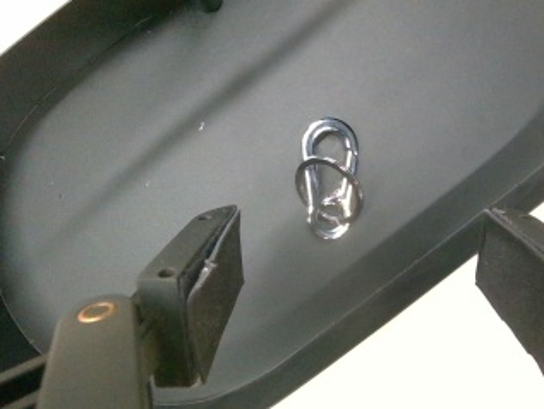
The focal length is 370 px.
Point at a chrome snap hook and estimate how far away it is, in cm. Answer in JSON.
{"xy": [335, 207], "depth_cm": 15.9}
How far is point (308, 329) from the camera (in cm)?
16.0
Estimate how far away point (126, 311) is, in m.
0.066
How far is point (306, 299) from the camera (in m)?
0.160
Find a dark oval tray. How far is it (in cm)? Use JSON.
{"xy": [486, 91], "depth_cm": 16.0}
